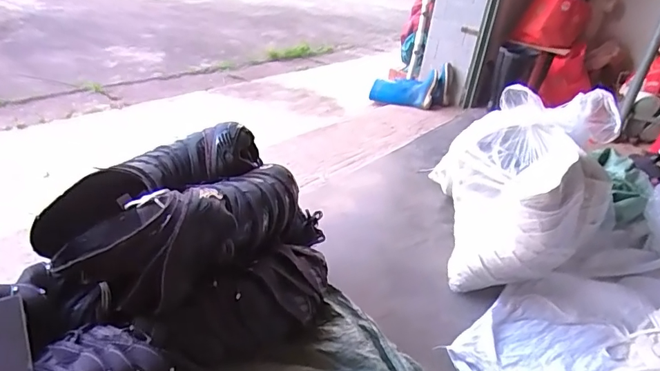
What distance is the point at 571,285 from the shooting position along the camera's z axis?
50.23 inches

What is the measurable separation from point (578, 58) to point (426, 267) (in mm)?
1878

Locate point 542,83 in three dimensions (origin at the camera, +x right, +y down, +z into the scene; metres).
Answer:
(1.198, -0.575, 2.627)

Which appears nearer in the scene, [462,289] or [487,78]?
[462,289]

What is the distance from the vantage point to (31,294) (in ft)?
2.517

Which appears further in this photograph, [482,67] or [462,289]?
[482,67]

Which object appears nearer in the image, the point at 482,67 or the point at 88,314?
the point at 88,314

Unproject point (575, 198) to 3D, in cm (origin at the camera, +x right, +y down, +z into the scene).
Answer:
(60.6, 3.2, 115.0)

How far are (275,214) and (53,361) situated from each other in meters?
0.448

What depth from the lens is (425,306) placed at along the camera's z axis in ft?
3.784

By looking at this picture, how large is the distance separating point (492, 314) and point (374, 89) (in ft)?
5.466

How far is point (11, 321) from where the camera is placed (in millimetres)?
743

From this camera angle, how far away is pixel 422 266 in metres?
1.305

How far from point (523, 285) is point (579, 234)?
0.646 feet

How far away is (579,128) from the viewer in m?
1.238

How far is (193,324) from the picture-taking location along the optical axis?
81.4cm

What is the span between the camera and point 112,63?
2.575m

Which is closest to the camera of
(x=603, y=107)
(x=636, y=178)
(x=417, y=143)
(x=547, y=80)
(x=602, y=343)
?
(x=602, y=343)

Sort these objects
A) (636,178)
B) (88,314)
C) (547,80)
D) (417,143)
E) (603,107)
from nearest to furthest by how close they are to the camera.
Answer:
(88,314) < (603,107) < (636,178) < (417,143) < (547,80)

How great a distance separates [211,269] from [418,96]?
1912mm

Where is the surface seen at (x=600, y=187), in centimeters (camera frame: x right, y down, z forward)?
(70.9, 0.6, 121.7)

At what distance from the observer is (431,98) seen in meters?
2.519

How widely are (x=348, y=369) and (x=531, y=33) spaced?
2.202 metres
